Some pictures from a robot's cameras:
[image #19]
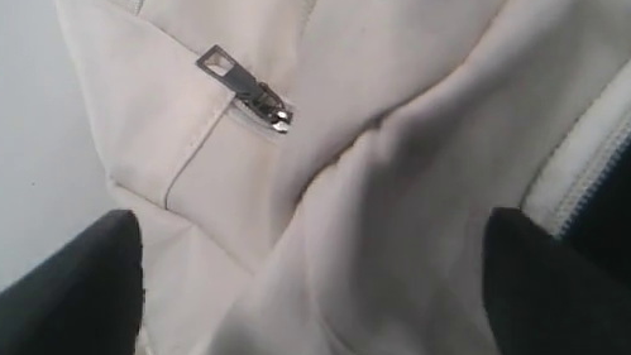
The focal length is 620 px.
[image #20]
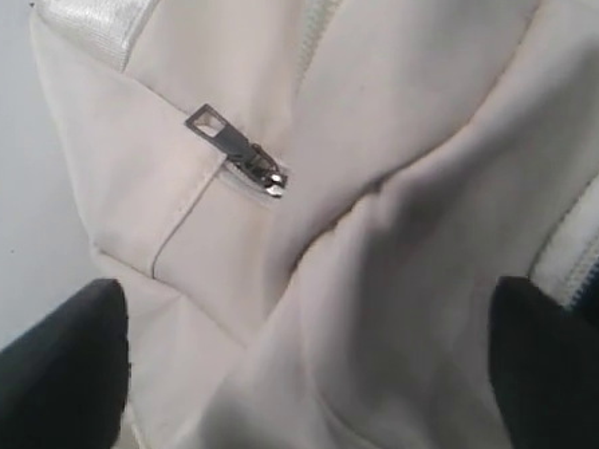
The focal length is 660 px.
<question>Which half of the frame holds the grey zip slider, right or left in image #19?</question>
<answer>left</answer>
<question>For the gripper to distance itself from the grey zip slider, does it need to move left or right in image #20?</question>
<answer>right</answer>
